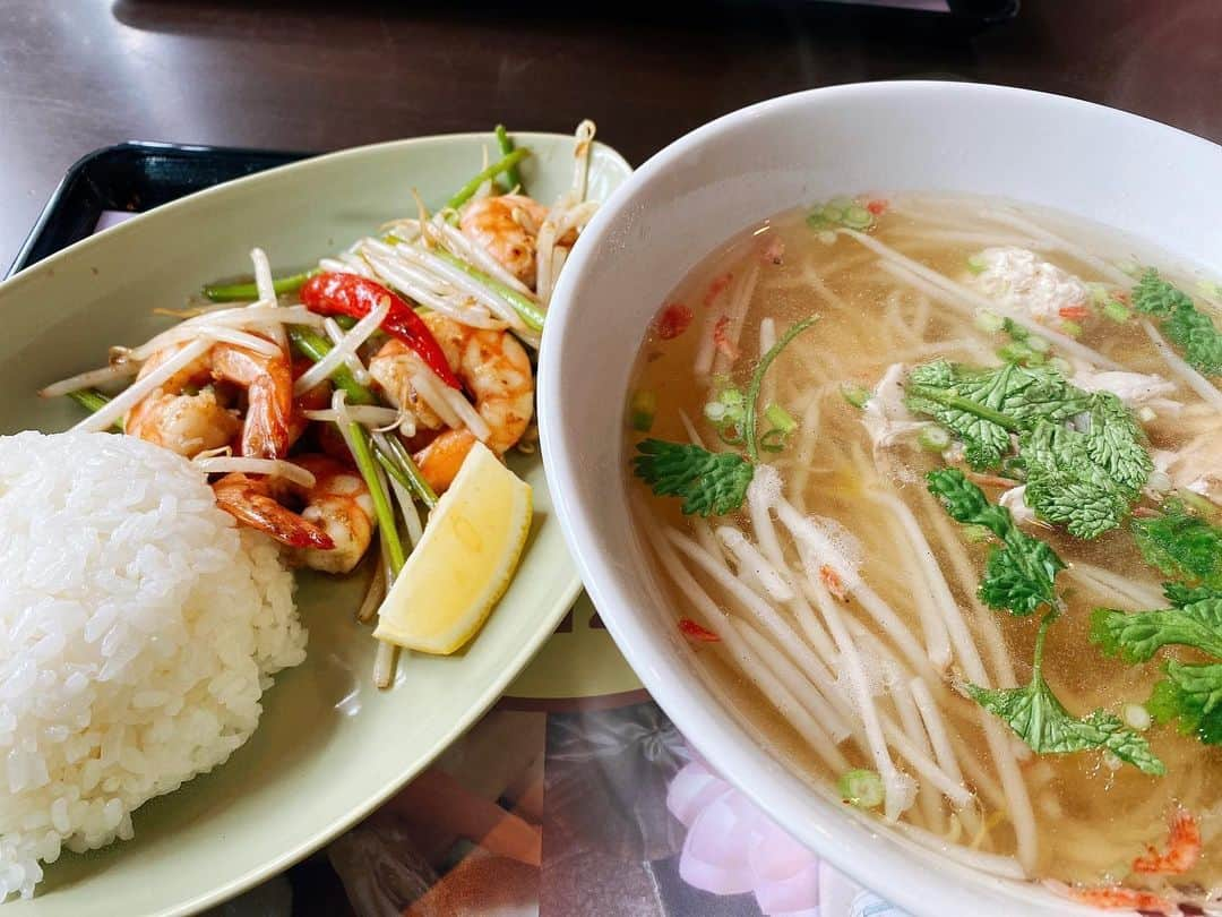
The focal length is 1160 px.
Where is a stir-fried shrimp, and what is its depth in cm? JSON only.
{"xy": [479, 378], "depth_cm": 37.3}
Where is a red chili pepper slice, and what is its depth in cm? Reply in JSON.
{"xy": [394, 323], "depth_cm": 37.3}
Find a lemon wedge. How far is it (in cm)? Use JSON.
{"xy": [459, 558], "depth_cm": 31.8}
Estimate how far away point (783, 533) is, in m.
0.264
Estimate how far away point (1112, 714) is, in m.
0.240
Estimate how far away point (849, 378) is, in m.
0.288
